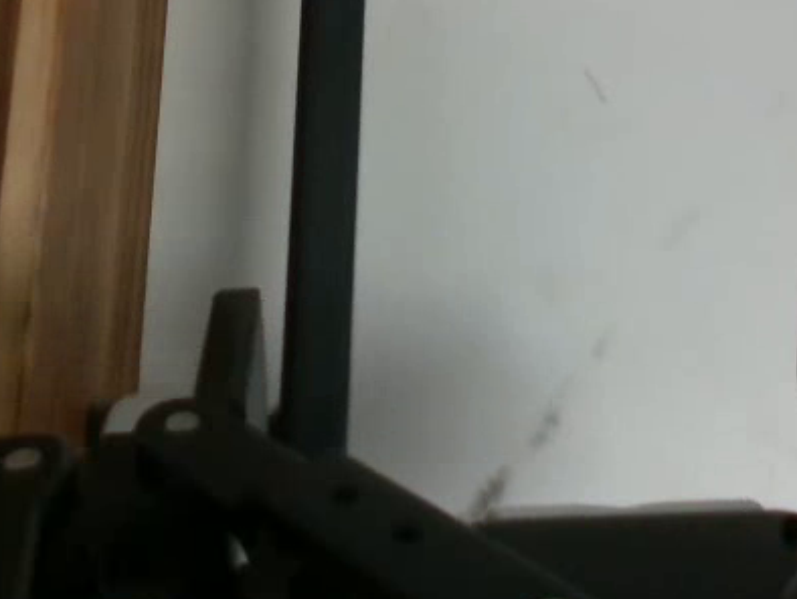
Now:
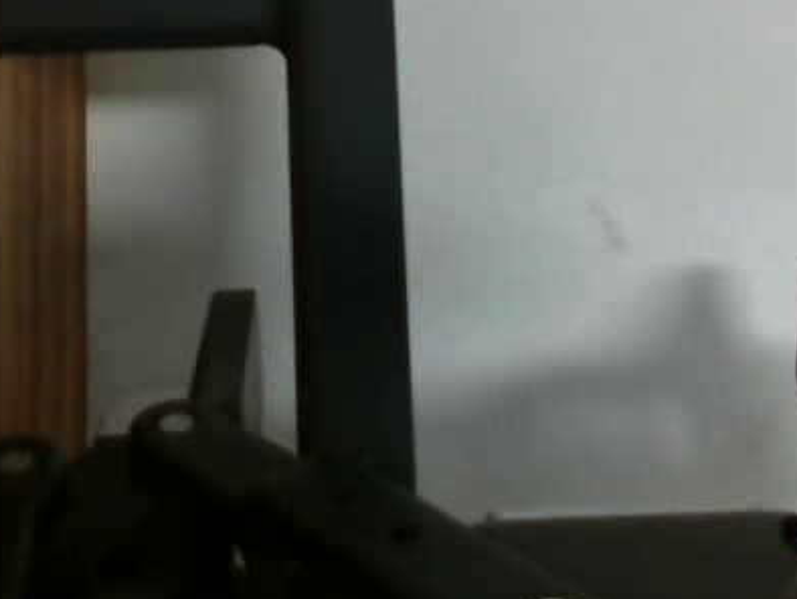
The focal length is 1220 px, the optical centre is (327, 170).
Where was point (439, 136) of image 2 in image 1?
[500, 23]
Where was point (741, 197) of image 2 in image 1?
[686, 74]
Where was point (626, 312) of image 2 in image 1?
[609, 139]
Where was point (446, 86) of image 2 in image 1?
out of view
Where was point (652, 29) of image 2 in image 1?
out of view
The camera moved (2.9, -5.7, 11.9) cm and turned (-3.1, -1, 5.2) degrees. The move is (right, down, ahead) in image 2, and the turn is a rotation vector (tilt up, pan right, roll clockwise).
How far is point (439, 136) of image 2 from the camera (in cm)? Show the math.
Match in image 1: (500, 23)
Lens distortion: small
With the camera's turn undone = (500, 23) rotated by (3.1, 1, -5.2) degrees = (506, -61)
Disparity in y = -61 - 136 = -197 px
Pixels from centre = -61 - 170 = -231 px
Depth = (focal length * move down - pixels from centre * move ahead) / disparity = (1220 * (-5.7) - (-231) * 11.9) / (-197) = (-6954 - (-2748.9)) / (-197) = -4205.1 / (-197) = 21.3 cm
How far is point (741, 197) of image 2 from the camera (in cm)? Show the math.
Match in image 1: (686, 74)
Lens distortion: small
With the camera's turn undone = (686, 74) rotated by (3.1, 1, -5.2) degrees = (698, -27)
Disparity in y = -27 - 197 = -224 px
Pixels from centre = -27 - 170 = -197 px
Depth = (focal length * move down - pixels from centre * move ahead) / disparity = (1220 * (-5.7) - (-197) * 11.9) / (-224) = (-6954 - (-2344.3)) / (-224) = -4609.7 / (-224) = 20.6 cm
